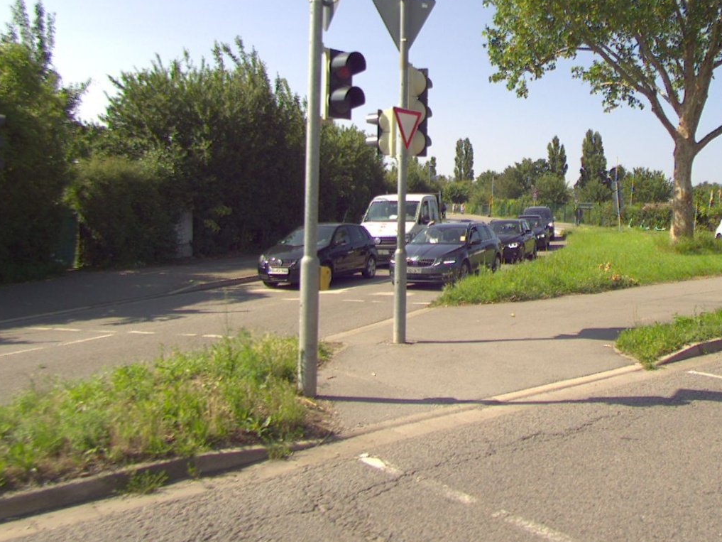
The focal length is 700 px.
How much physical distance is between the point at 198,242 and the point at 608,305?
13.8 meters

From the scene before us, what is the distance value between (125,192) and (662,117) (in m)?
15.8

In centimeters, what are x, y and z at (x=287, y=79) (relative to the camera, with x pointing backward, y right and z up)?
(-2937, -300, 761)

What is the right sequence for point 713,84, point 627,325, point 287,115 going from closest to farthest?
point 627,325 → point 713,84 → point 287,115

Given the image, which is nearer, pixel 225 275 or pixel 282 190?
pixel 225 275

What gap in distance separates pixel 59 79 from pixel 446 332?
16474 millimetres

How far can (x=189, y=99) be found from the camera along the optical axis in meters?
22.3

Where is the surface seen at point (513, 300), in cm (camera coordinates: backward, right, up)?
(-1292, 286, -54)

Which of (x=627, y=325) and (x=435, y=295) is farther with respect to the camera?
(x=435, y=295)

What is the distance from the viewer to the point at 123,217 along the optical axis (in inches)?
777

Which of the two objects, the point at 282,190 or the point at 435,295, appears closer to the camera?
the point at 435,295

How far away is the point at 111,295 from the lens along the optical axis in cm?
1560

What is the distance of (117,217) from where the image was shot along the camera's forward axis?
1996 cm

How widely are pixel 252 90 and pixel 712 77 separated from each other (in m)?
15.1

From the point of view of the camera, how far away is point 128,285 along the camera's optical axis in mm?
16533

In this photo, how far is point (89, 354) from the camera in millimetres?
9254

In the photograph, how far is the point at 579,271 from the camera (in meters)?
15.5

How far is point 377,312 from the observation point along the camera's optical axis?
12013 mm

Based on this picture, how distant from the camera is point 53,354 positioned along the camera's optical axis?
939 cm

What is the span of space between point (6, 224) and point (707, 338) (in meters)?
14.2

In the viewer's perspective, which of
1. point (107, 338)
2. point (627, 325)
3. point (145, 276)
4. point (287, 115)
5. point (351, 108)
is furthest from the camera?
point (287, 115)

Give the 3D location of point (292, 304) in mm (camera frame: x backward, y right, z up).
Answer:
(-13801, -1276, -597)

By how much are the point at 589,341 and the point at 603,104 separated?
2162 centimetres
